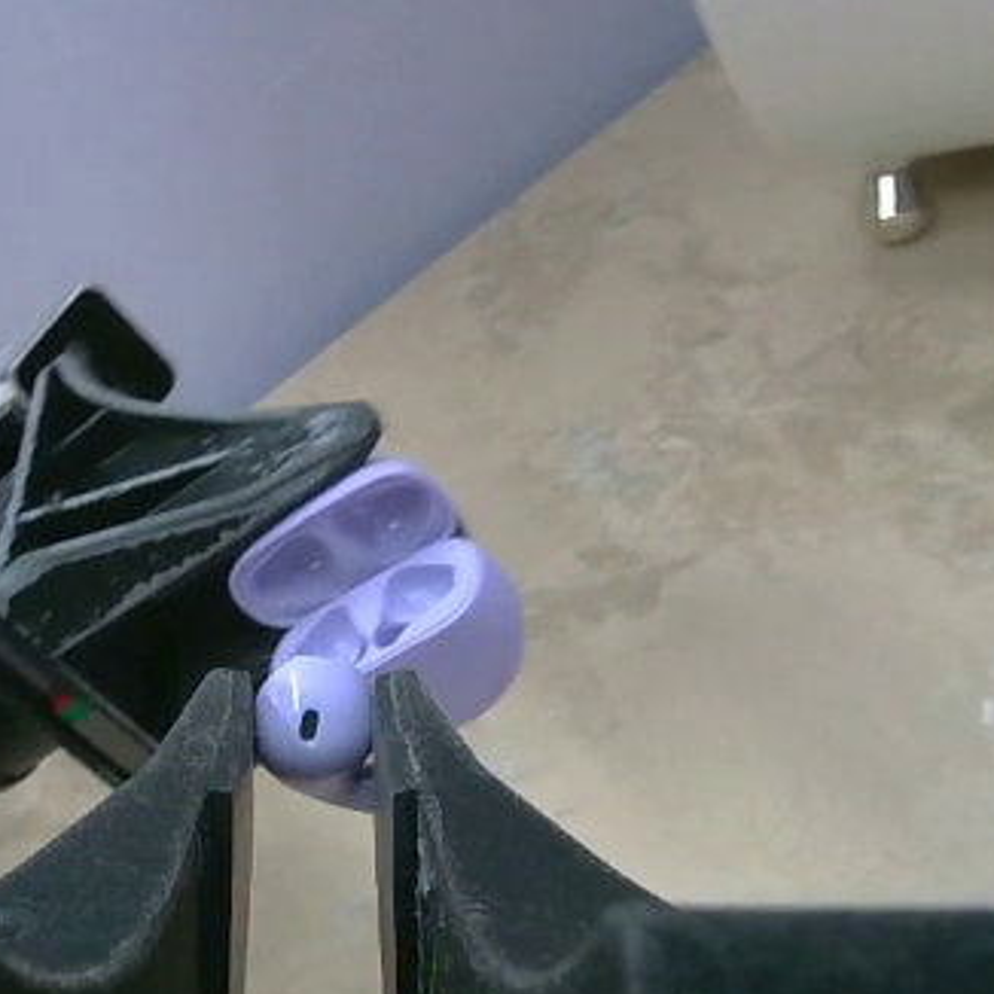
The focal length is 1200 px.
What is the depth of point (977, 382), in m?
0.424
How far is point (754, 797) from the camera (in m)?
0.371
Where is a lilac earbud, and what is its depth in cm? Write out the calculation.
Location: (315, 708)
Edge pixels: (314, 657), (314, 782)
Size in the image = 782 - 657 = 125 px
True size ≈ 1.5 cm
Distance = focal length * true size / size in the image = 1200 * 1.5 / 125 = 14.4 cm
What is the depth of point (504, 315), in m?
0.614
